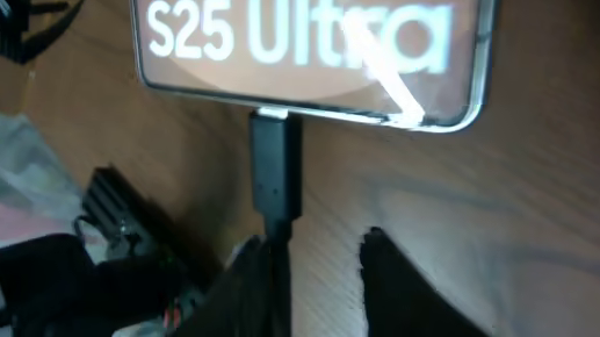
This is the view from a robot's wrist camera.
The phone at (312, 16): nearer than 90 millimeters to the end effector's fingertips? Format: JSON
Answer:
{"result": true}
